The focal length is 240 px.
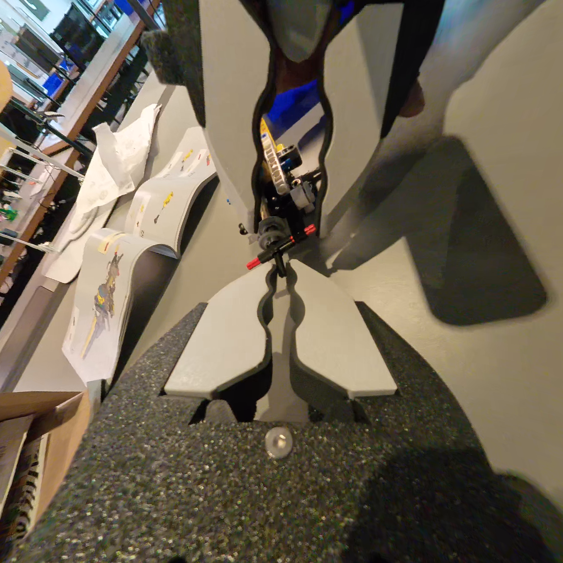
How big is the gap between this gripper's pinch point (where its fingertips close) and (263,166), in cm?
7.4

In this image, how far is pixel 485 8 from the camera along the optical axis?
17.8 centimetres

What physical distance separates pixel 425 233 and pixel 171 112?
470 mm

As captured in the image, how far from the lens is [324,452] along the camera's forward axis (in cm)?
4.8

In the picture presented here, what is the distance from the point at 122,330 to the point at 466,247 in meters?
0.28

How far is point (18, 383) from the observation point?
0.33 meters

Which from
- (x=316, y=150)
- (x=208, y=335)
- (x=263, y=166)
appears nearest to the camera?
(x=208, y=335)

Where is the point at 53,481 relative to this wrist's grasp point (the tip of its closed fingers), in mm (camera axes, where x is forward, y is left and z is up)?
(74, 210, -195)

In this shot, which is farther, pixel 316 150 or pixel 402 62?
pixel 316 150

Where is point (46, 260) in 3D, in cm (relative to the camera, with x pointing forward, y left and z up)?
(43.8, 43.5, 3.9)

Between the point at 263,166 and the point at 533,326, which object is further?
the point at 263,166

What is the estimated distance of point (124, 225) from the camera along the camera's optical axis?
0.31m

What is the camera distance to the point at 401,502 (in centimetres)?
4.2

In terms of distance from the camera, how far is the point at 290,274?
117mm

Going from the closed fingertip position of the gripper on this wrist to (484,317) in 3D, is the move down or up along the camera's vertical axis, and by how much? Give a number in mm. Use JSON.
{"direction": "down", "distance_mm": 27}

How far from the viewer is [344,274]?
0.16 meters

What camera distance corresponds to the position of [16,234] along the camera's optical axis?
1.20 metres

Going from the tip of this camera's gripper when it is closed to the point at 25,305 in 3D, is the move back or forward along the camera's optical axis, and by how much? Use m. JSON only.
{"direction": "forward", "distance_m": 0.276}

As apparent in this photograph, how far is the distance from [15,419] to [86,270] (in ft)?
0.54

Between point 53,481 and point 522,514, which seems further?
point 53,481

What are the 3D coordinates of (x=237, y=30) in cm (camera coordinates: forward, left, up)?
(8.7, 1.6, 9.3)

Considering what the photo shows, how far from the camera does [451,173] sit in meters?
0.15

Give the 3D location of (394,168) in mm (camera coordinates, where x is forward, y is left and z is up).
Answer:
(168, -80, 80)

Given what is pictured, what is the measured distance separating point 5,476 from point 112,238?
9.49 inches

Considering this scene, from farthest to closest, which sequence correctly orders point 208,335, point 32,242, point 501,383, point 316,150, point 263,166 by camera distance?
point 32,242 > point 316,150 > point 263,166 > point 501,383 > point 208,335

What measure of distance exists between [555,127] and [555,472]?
0.550 feet

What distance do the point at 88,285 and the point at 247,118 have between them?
0.27 meters
